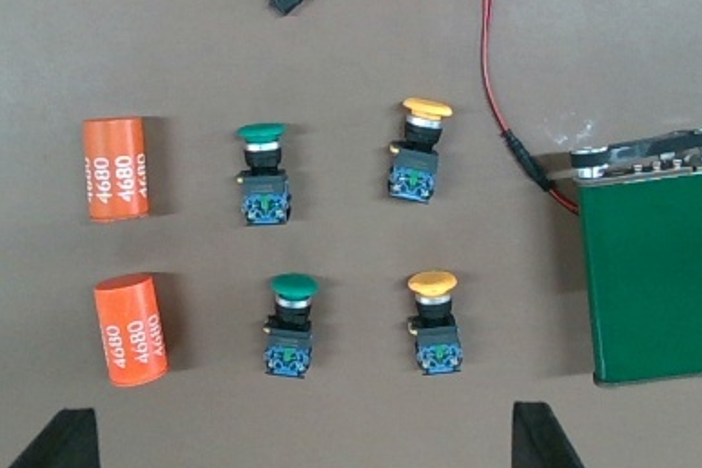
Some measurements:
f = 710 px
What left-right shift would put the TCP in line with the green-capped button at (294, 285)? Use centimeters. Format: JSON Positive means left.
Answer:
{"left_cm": 3.8}
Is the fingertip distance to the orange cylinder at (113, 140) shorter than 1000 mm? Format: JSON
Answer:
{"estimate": true}
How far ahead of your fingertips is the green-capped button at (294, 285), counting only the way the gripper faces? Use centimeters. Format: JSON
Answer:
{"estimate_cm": 39.3}
